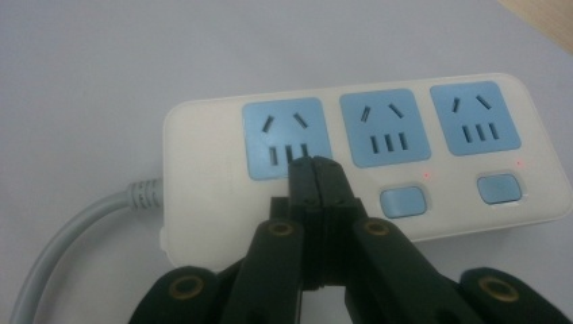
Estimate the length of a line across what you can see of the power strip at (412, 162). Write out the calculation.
True span ≈ 16.3 cm
Endpoints: (165, 190), (552, 147)
Span in pixels = √((552 − 165)² + (190 − 147)²) = 389 px
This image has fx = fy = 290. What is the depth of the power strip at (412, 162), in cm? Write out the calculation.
Distance from the camera = focal length × true span / span in pixels = 290 × 16.3 / 389 = 12.2 cm
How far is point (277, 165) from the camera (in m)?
0.117
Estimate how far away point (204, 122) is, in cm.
12.2
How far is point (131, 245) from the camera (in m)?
0.133
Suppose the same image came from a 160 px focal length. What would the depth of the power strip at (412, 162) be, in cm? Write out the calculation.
Distance from the camera = focal length × true span / span in pixels = 160 × 16.3 / 389 = 6.7 cm
